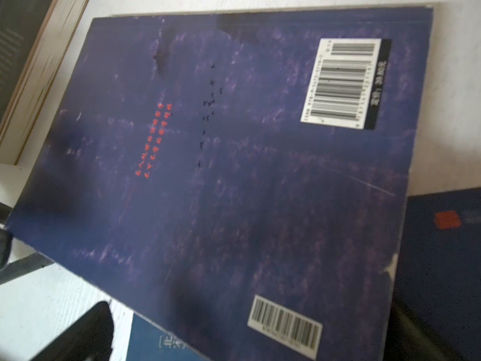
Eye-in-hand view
> How far apart are the fingertips and the dark purple book located at x=225, y=179? In centimetres, please.
5 cm.
